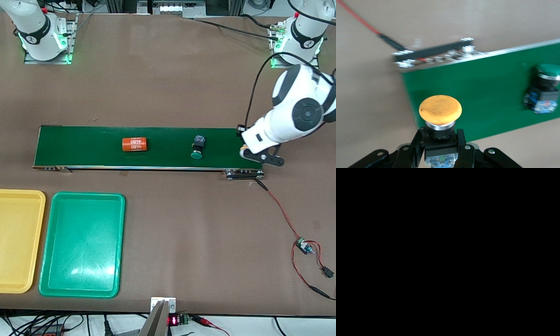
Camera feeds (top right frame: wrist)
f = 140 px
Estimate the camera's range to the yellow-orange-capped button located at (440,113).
11.8 centimetres.
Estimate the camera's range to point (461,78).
20.6 centimetres.
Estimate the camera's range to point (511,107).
23.7 centimetres.
